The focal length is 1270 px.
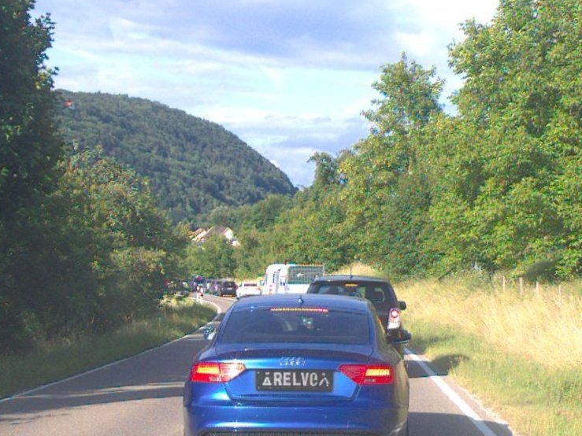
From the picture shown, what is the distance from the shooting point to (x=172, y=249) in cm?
4771

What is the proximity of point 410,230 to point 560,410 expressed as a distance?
5657cm

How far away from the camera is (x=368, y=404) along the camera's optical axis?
9.46m

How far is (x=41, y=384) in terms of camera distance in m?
18.9

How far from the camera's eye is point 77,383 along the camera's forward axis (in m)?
18.8

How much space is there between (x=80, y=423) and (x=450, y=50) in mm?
35992

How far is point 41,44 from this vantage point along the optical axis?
1977 cm

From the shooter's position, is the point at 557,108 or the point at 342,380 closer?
the point at 342,380

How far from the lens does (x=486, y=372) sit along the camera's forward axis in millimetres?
19285

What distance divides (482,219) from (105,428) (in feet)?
114

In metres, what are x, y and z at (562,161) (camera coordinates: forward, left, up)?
(45.64, -9.84, 1.96)

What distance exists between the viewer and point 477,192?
48.7 m

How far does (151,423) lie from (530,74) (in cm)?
3430

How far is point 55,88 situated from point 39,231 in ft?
14.1

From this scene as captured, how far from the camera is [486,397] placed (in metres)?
16.9

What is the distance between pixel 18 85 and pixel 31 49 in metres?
0.61

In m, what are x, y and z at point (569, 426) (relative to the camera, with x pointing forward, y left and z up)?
(12.90, -2.87, -2.05)

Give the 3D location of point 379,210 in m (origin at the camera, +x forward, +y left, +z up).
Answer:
(78.27, -5.42, 0.46)

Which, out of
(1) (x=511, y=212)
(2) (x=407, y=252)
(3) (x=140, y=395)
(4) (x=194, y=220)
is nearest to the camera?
(3) (x=140, y=395)

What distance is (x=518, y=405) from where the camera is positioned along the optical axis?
15.5 m

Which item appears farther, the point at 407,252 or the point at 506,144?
the point at 407,252

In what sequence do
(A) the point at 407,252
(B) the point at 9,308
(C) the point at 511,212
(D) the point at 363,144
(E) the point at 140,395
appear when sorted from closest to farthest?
(E) the point at 140,395 → (B) the point at 9,308 → (C) the point at 511,212 → (A) the point at 407,252 → (D) the point at 363,144

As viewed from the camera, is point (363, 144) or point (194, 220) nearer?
point (194, 220)
